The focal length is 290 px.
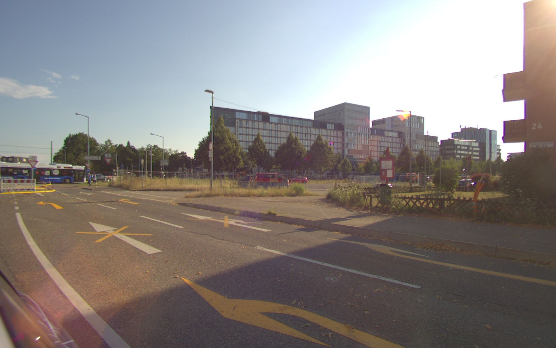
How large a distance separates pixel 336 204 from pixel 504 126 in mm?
12004

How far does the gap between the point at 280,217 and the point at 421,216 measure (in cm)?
476

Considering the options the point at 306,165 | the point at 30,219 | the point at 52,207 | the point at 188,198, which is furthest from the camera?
the point at 306,165

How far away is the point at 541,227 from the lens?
300 inches

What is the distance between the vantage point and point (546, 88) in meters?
15.5

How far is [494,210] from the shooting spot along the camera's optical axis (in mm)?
8712

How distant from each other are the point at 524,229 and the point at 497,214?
1.32 meters

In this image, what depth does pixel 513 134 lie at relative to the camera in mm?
17311

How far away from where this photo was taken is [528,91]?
16.7 m

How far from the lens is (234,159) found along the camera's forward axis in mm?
66257

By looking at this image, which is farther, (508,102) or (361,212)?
(508,102)

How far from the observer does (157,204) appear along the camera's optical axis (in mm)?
15045

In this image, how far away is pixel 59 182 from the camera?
4505 cm

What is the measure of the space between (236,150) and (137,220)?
57.5 m

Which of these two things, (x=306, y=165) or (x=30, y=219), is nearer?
(x=30, y=219)

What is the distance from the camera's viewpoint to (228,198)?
59.9ft

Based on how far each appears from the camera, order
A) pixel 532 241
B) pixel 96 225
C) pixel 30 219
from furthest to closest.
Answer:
pixel 30 219 → pixel 96 225 → pixel 532 241

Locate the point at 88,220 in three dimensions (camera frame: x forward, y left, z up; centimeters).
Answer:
(913, 585, -146)

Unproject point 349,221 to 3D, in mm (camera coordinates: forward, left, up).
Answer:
(8571, -2260, -1381)

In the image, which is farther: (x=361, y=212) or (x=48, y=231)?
(x=361, y=212)

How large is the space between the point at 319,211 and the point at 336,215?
1.03m

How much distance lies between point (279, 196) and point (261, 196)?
159 cm

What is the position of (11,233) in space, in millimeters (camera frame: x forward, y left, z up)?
(7457, 6776, -1500)
